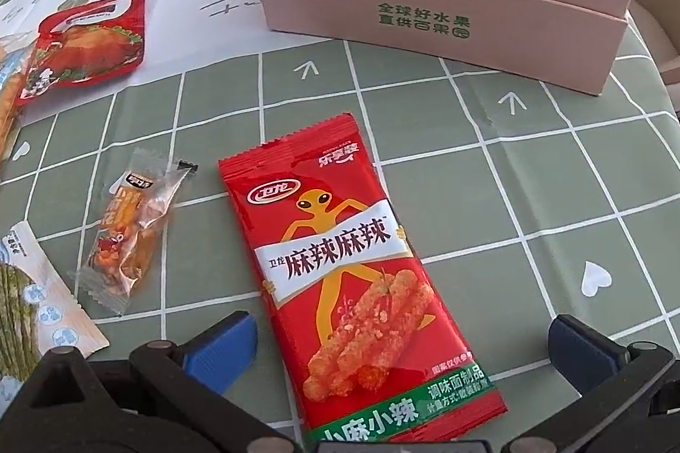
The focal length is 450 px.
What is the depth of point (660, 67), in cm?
67.9
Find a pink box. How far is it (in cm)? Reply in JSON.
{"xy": [553, 22], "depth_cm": 19.2}
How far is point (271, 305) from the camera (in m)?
0.150
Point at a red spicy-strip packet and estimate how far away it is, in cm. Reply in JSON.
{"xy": [381, 364], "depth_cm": 13.8}
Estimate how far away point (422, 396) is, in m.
0.134
